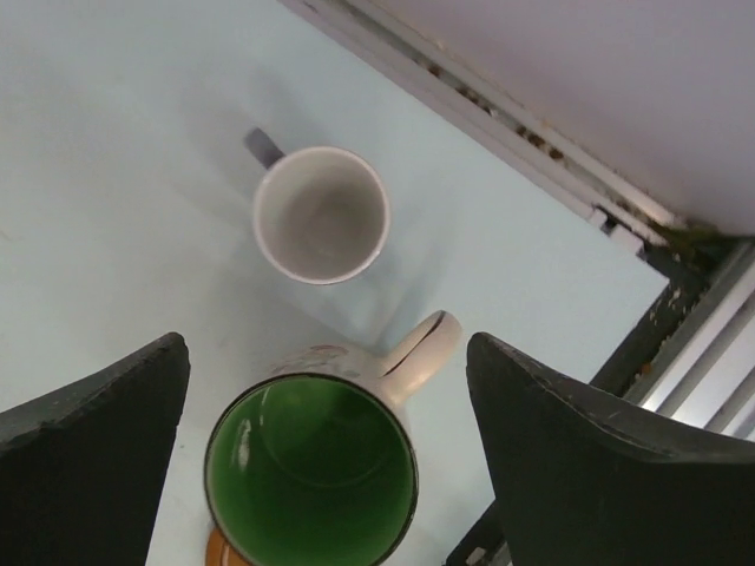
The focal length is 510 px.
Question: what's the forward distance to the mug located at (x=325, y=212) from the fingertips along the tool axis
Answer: 6.4 inches.

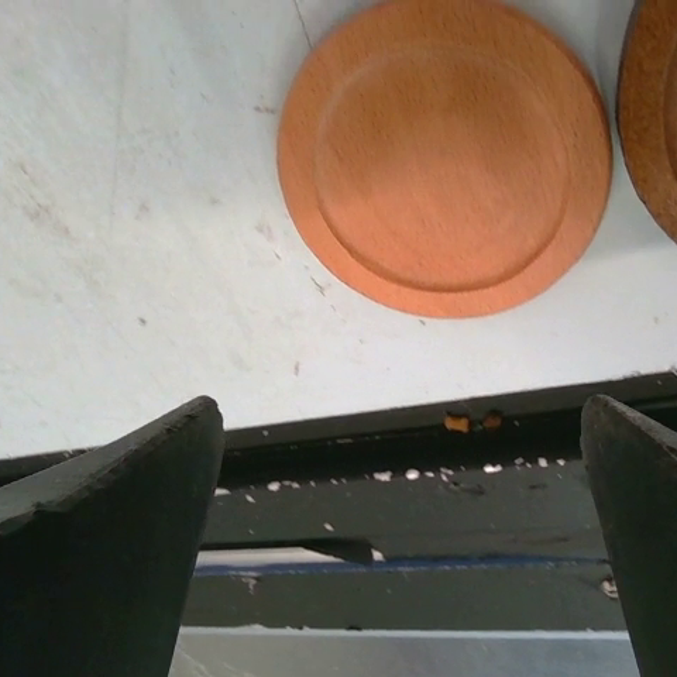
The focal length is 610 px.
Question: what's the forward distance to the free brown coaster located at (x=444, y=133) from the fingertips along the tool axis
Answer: 2.3 inches.

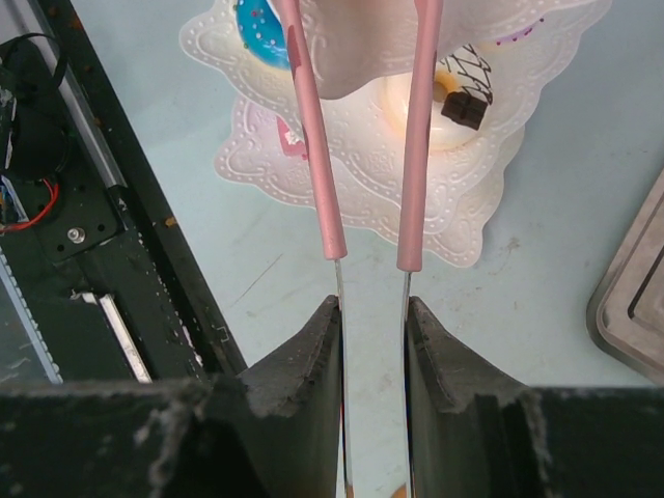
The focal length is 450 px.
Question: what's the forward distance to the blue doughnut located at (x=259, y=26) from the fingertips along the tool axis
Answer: 6.9 inches.

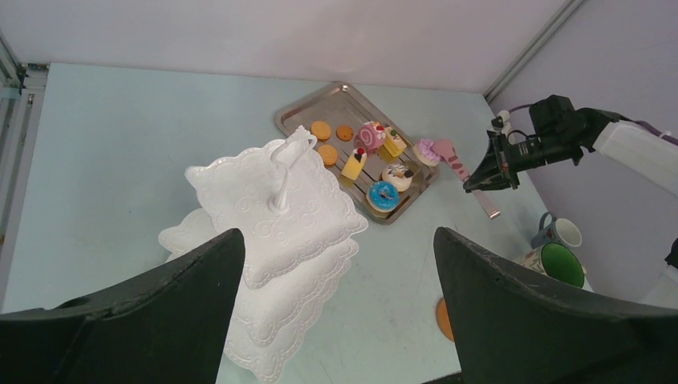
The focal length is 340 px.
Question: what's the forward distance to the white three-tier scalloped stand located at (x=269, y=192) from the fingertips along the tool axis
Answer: 6.2 inches.

